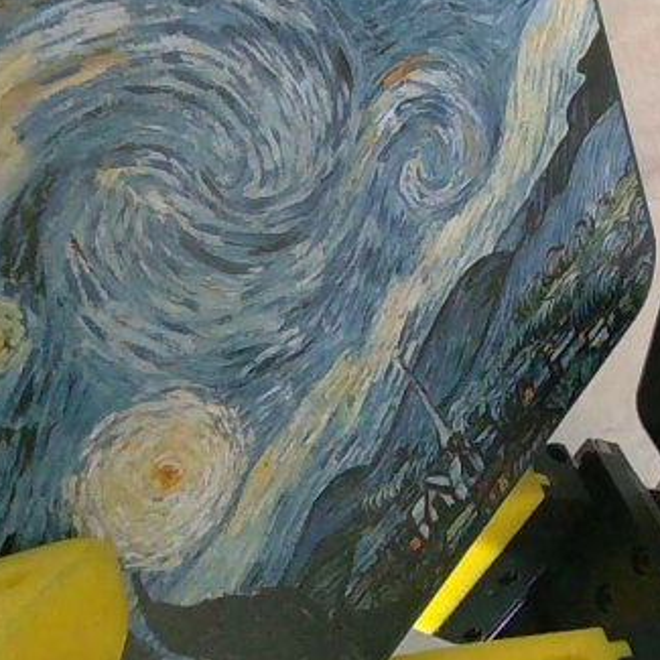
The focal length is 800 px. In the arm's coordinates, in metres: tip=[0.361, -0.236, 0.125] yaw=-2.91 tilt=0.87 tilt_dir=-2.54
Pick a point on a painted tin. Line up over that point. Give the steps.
Painted tin: pixel (238, 193)
Where the gripper would land: (285, 506)
Error right in the picture ≈ -0.006 m
Error up in the picture ≈ 0.045 m
Picture right, in the arm's axes = (cos(yaw), sin(yaw)) = (cos(-2.91), sin(-2.91)) = (-0.973, -0.230)
Picture up, in the arm's axes = (-sin(yaw), cos(yaw)) = (0.230, -0.973)
Move = error right * picture right + error up * picture up = -0.006 * (-0.973, -0.230) + 0.045 * (0.230, -0.973) = (0.016, -0.042) m
Goal = tip + move = (0.361, -0.236) + (0.016, -0.042) = (0.377, -0.278) m
Distance to move = sqrt(0.016^2 + (-0.042)^2) = 0.045 m
Lined up before moving (within 0.02 m)? 0.045 >= 0.02, so no
